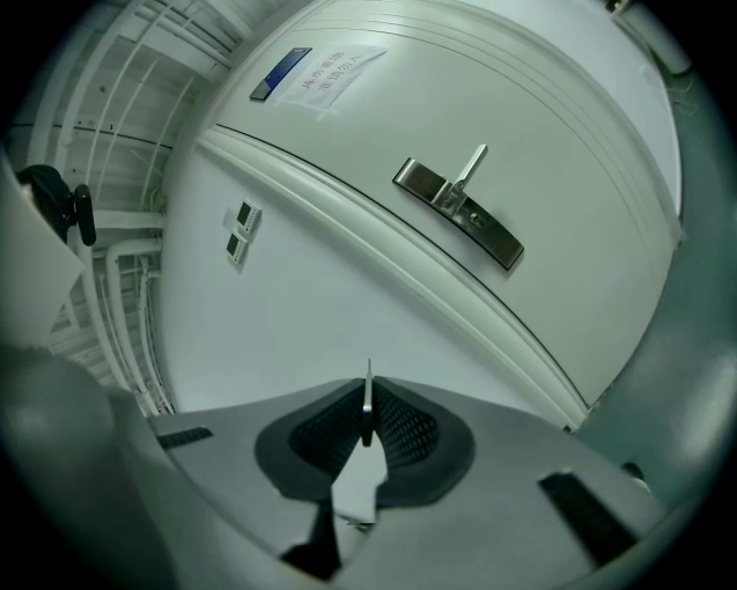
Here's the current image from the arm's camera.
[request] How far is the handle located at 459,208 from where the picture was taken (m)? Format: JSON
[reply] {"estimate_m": 0.323}
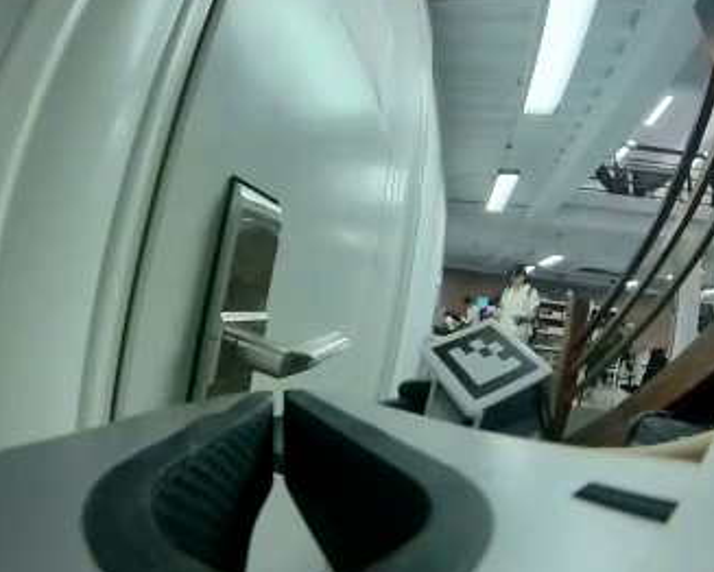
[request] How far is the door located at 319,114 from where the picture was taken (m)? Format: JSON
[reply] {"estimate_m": 0.344}
